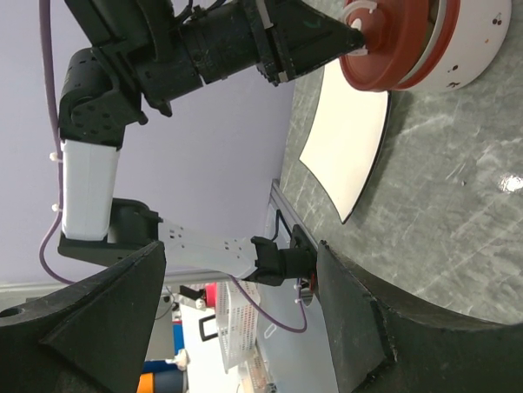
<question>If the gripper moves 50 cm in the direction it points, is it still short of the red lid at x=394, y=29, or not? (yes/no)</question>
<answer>No</answer>
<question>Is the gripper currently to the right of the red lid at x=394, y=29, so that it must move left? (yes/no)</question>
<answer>No</answer>
